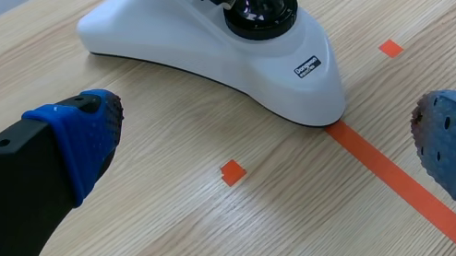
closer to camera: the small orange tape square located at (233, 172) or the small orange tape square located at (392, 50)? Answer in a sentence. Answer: The closer one is the small orange tape square located at (233, 172).
